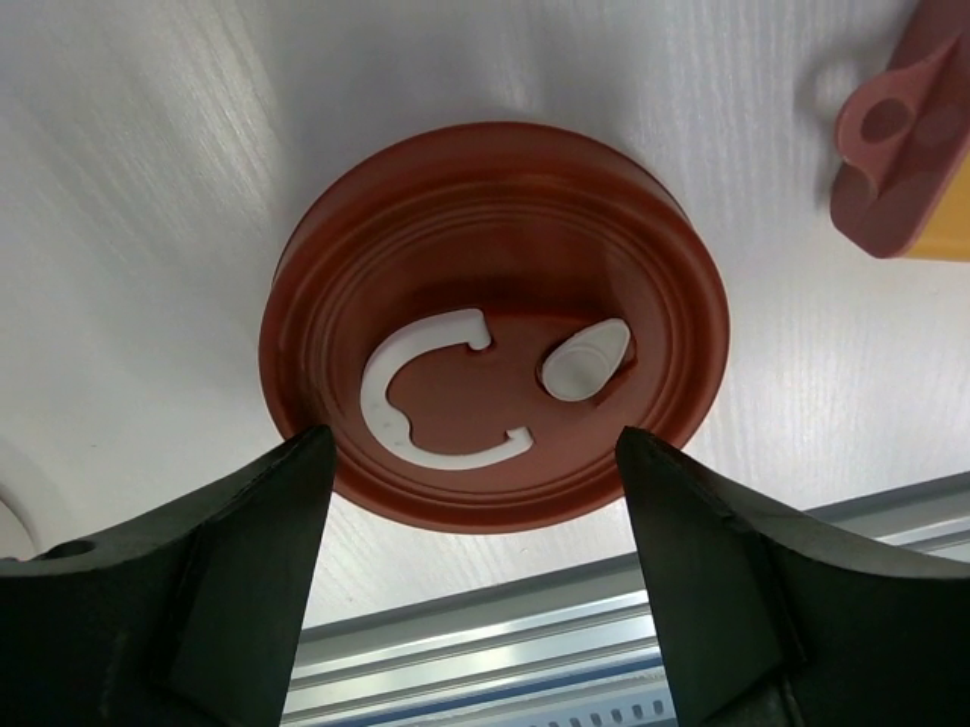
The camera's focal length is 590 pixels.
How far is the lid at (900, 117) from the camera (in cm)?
12.1
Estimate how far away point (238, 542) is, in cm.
9.2
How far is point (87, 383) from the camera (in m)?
0.156
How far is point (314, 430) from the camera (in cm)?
13.9
